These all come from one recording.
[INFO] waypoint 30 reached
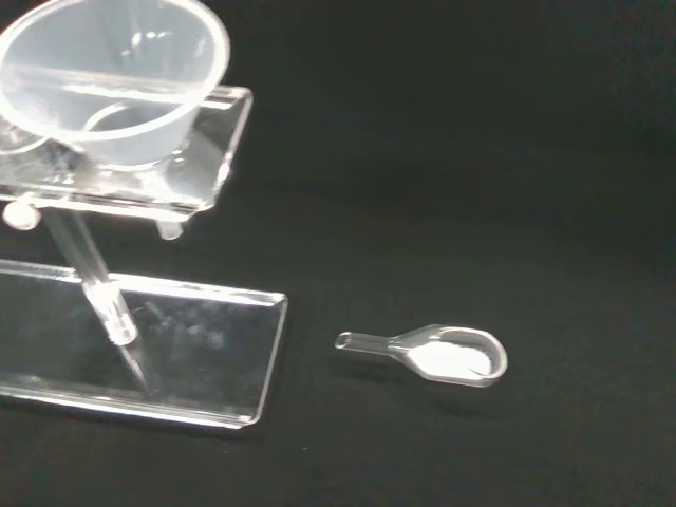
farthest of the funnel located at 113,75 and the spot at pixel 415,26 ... The spot at pixel 415,26.
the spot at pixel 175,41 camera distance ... 10.7 inches.
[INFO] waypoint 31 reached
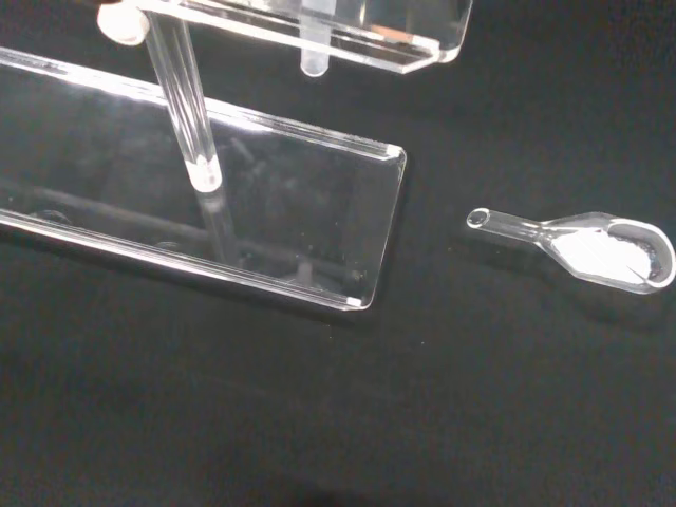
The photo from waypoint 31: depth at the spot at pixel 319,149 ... 14.0 inches.
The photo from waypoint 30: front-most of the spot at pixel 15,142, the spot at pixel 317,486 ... The spot at pixel 15,142.
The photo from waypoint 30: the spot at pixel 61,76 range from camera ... 10.8 inches.
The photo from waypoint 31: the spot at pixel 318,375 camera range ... 12.2 inches.
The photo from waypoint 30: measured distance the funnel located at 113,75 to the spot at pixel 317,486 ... 9.5 inches.
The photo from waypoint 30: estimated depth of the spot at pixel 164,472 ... 14.6 inches.
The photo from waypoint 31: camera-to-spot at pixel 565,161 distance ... 14.4 inches.
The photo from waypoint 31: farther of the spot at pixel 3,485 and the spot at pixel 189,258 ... The spot at pixel 189,258.
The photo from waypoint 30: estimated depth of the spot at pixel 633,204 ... 20.0 inches.
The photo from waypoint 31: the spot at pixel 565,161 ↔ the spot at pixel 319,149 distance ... 5.5 inches.
